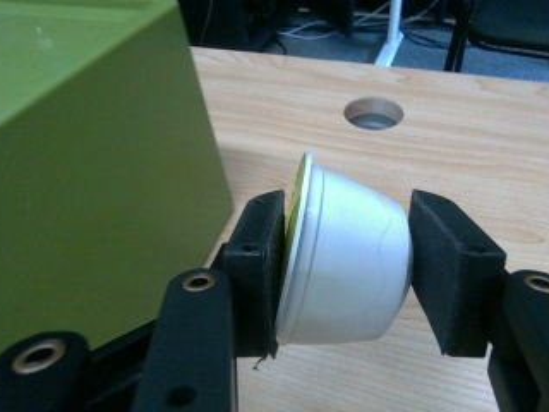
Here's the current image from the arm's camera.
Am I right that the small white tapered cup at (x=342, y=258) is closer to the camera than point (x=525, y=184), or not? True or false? True.
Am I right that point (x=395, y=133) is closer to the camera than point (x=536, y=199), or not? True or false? False.
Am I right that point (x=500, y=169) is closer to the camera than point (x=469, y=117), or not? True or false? True.
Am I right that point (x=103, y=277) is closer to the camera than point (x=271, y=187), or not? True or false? True.
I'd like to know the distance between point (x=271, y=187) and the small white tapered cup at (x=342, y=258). 0.184 meters.
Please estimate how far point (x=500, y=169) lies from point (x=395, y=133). 0.081 meters.
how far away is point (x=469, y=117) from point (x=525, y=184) 0.081 meters.
